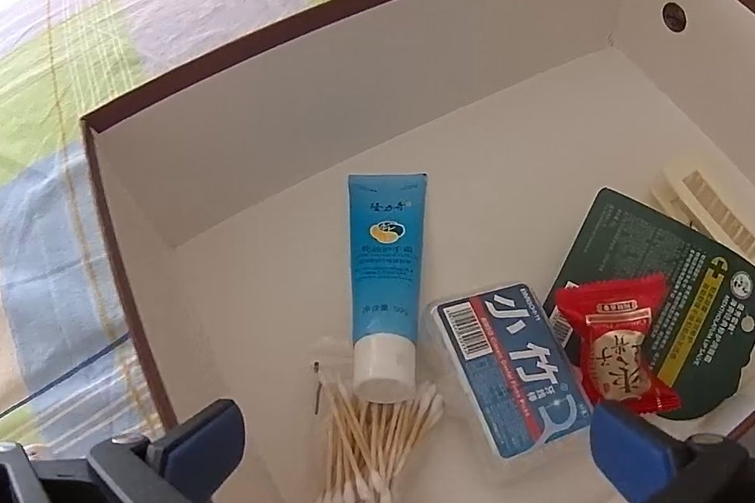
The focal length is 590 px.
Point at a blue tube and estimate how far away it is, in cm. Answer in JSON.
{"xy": [384, 206], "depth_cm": 32.7}
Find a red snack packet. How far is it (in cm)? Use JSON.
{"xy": [610, 315], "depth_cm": 25.5}
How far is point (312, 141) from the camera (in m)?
0.323
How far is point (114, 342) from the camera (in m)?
0.301
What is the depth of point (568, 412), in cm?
24.5
